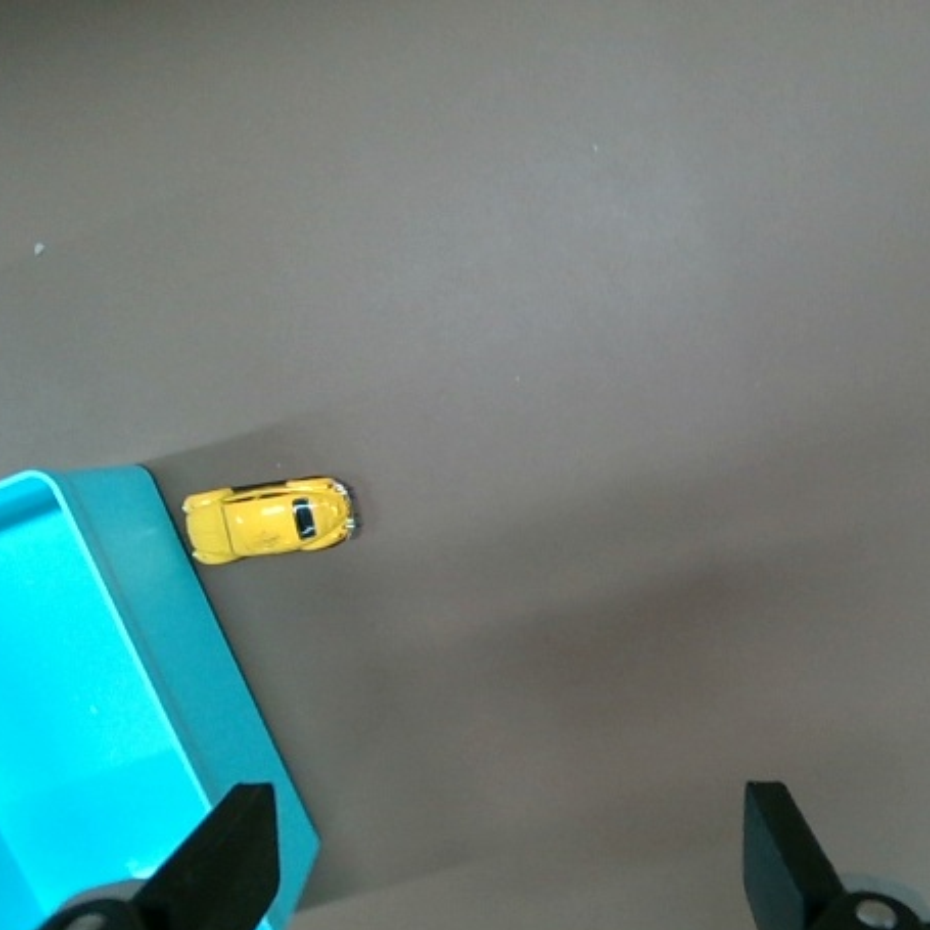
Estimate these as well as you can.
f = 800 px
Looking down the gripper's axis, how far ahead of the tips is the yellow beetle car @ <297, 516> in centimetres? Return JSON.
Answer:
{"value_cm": 33.2}
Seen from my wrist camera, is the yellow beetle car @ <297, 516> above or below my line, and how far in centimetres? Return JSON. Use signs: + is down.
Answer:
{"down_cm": -2.3}
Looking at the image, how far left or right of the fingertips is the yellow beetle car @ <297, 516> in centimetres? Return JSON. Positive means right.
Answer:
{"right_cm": -15.7}
